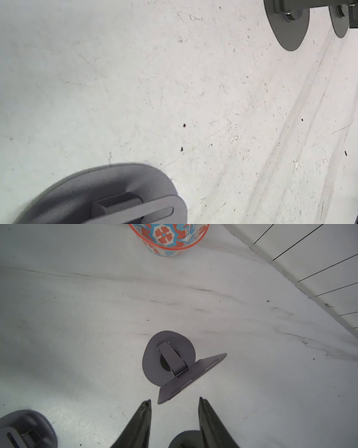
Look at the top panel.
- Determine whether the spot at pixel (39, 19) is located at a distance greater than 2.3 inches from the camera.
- Yes.
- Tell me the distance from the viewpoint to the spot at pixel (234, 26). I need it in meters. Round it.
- ~0.22 meters.
